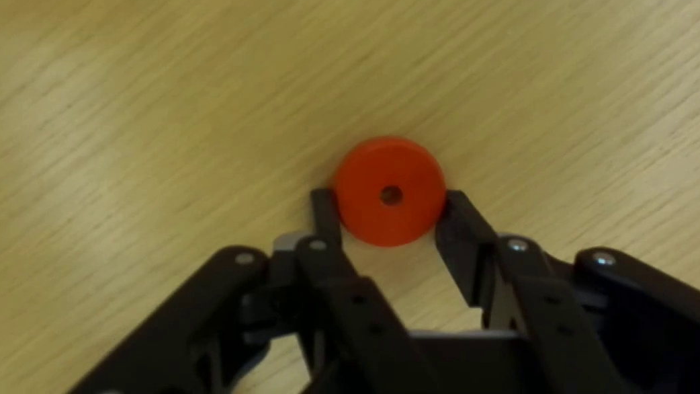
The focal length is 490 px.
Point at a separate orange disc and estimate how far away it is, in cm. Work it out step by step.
Location: (388, 181)
Endpoints: (379, 137), (402, 244)
Apparent span = √((402 - 379)² + (244 - 137)²) = 109 px
Actual span ≈ 3.7 cm
Distance from the camera = focal length × actual span / apparent span = 490 × 3.7 / 109 = 16.6 cm
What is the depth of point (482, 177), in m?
0.17
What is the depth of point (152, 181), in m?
0.17
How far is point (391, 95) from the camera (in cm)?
16.1
